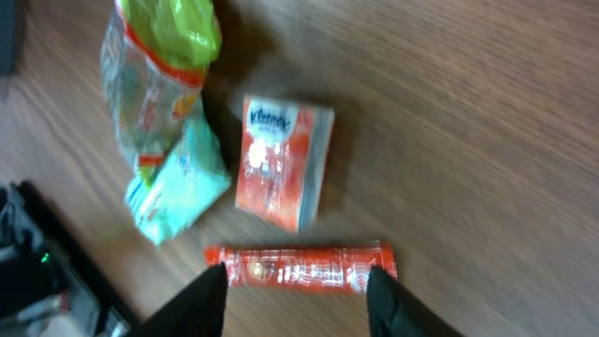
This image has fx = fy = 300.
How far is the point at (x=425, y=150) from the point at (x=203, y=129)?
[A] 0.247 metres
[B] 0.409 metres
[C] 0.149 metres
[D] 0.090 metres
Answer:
C
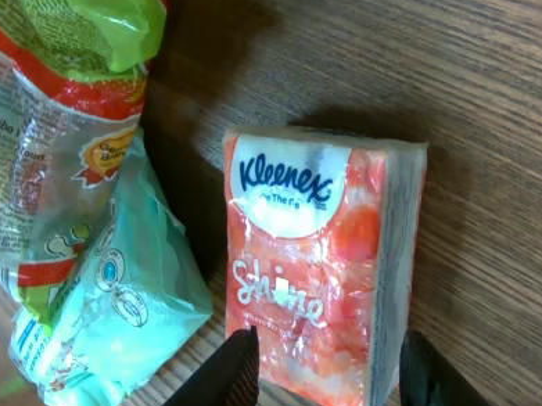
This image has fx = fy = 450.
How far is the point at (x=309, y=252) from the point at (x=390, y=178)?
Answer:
0.028 metres.
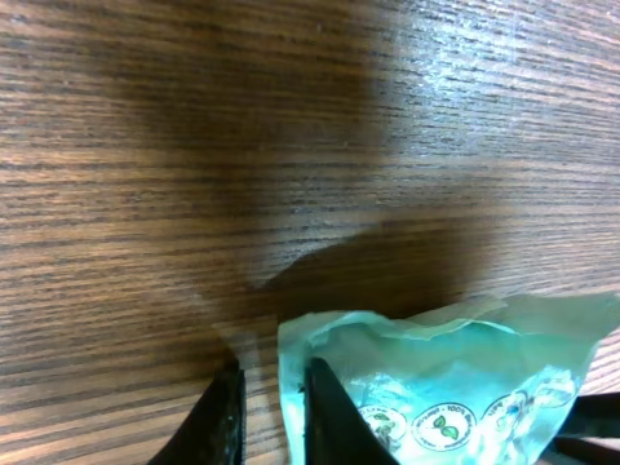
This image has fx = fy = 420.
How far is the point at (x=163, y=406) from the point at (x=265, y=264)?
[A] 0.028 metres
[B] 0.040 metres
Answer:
B
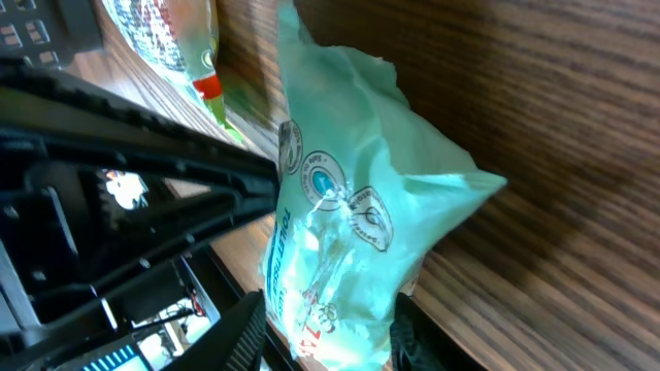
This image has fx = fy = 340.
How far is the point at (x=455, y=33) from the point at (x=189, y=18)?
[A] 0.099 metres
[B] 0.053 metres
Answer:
A
